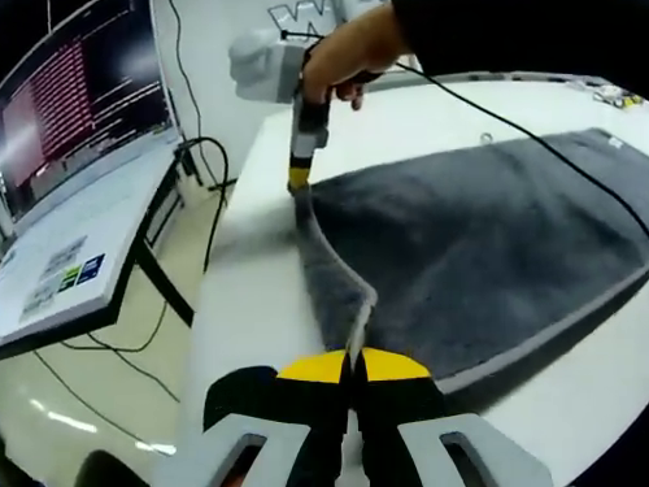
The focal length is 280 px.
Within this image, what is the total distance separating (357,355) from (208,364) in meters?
0.14

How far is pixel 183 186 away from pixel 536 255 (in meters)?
2.78

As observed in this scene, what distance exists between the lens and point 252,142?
2496mm

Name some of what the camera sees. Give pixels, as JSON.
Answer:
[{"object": "thin black cable", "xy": [578, 170]}]

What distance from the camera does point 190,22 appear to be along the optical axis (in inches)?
65.42

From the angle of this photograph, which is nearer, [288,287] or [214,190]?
[288,287]

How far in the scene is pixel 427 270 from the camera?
208 millimetres

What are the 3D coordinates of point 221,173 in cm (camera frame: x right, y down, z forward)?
(-105.6, -69.3, 259.1)

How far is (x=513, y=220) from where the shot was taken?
22.6 cm

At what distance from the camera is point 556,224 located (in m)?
0.20

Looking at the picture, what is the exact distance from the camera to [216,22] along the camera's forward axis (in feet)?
5.70

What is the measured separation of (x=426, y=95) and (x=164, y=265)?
76.66 inches

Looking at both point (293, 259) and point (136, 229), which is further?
point (293, 259)

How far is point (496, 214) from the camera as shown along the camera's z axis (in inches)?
9.43

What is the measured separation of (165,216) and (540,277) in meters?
2.48

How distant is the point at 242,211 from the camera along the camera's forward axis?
1.230 ft

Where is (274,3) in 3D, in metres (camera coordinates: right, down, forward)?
(-0.537, -2.224, 1.814)

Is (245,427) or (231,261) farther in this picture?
(231,261)
